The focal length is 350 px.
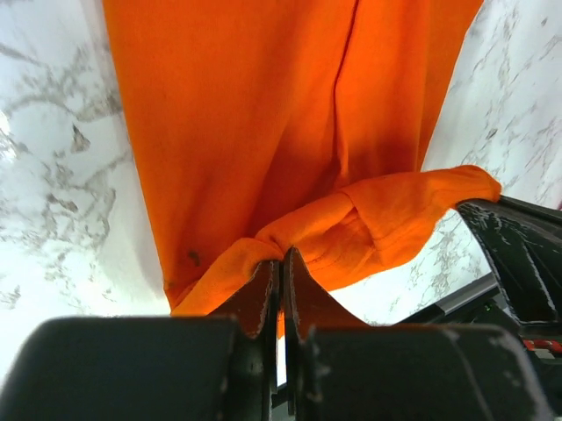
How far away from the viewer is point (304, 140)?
0.619 feet

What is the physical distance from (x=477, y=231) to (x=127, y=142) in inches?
7.93

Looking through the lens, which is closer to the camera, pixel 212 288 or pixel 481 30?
pixel 212 288

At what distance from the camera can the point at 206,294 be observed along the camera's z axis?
0.152 m

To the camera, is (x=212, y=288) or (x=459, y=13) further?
(x=459, y=13)

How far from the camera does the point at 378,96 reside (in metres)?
0.194

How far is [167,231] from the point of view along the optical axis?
0.175m

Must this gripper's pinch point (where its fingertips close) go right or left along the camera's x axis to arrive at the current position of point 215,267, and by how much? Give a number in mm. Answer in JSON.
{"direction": "left", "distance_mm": 29}

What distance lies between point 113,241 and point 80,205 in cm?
2.6

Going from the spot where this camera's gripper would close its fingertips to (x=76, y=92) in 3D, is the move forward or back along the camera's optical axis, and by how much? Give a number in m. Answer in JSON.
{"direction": "back", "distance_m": 0.019}

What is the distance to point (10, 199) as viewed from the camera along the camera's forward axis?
0.456ft

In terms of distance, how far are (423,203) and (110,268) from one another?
171 millimetres

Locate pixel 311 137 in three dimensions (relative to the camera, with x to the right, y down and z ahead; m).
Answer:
(0.014, -0.041, 0.190)

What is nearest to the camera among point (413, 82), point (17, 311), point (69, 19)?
point (69, 19)

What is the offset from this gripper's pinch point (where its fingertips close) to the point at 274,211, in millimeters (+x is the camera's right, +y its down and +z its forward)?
(-5, -19, 49)

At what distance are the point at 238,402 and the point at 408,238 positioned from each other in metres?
0.164

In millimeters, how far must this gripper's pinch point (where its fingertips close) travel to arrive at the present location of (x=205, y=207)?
53

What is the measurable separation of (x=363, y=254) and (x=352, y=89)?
8.9cm

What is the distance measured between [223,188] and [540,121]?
1.004 feet

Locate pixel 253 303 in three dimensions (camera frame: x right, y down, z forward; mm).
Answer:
(-8, 23, 85)

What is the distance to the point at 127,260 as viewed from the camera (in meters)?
0.181

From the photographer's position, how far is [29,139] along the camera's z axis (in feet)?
0.429

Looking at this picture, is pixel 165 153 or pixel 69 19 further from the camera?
pixel 165 153

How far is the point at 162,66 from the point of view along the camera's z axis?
134mm

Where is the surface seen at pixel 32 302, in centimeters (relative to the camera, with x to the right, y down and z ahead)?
(-12.5, 4.4, 16.7)

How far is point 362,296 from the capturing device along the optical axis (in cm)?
32.7

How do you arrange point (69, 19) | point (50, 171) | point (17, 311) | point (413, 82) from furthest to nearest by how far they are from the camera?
point (413, 82) > point (17, 311) > point (50, 171) > point (69, 19)
